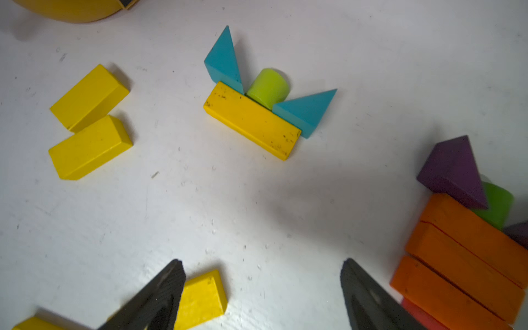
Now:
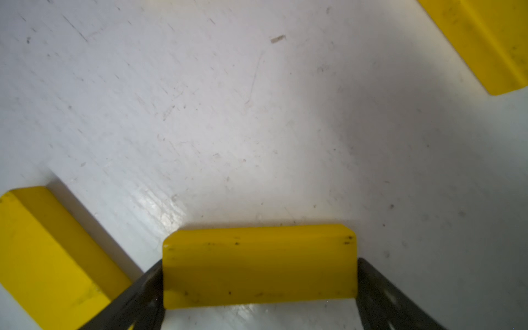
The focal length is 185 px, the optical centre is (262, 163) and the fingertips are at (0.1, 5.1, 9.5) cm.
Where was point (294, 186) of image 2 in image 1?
[184, 255]
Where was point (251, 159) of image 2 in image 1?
[155, 248]
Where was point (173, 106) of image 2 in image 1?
[104, 234]
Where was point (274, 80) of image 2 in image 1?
[158, 198]
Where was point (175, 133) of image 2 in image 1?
[108, 249]
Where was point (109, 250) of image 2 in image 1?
out of view
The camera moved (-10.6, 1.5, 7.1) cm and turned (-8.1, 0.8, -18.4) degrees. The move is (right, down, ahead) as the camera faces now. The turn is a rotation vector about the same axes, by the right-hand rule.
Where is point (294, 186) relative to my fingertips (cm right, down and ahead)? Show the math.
In image 1: (184, 255)
Lens distortion: small
With the camera's turn undone = (184, 255) rotated by (8.1, -0.8, 18.4) degrees = (165, 197)
Disparity in x = 165 - 294 = -129 px
Pixels from centre = 165 - 262 = -97 px
Depth = (focal length * move right - pixels from centre * move ahead) / disparity = (185 * (-10.6) - (-97) * 7.1) / (-129) = (-1961 - (-688.7)) / (-129) = -1272.3 / (-129) = 9.9 cm
Right of the camera = (x - centre x) * depth / focal length = (294 - 262) * 9.9 / 185 = 1.7 cm
Down from the camera = (y - centre y) * depth / focal length = (186 - 163) * 9.9 / 185 = 1.2 cm
From the fingertips = (right, down, depth) - fingertips = (1.7, 1.2, 9.9) - (0.1, 5.1, 9.5) = (1.6, -3.9, 0.4) cm
Between the fingers? no
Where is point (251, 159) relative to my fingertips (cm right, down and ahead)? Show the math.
In image 1: (155, 248)
Lens distortion: small
With the camera's turn undone = (155, 248) rotated by (8.1, -0.8, 18.4) degrees = (139, 183)
Disparity in x = 139 - 251 = -112 px
Pixels from centre = 139 - 262 = -123 px
Depth = (focal length * move right - pixels from centre * move ahead) / disparity = (185 * (-10.6) - (-123) * 7.1) / (-112) = (-1961 - (-873.3)) / (-112) = -1087.7 / (-112) = 9.7 cm
Right of the camera = (x - centre x) * depth / focal length = (251 - 262) * 9.7 / 185 = -0.6 cm
Down from the camera = (y - centre y) * depth / focal length = (159 - 163) * 9.7 / 185 = -0.2 cm
From the fingertips = (right, down, depth) - fingertips = (-0.6, -0.2, 9.7) - (0.1, 5.1, 9.5) = (-0.7, -5.3, 0.2) cm
Between the fingers? no
